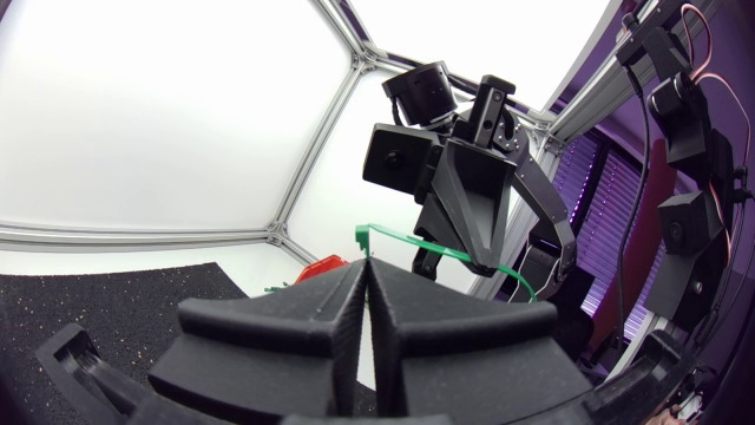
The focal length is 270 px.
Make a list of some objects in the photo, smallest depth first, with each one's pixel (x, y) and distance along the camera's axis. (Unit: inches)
1. red plastic object: [329, 262], 29.7 in
2. purple window blind: [570, 180], 80.6 in

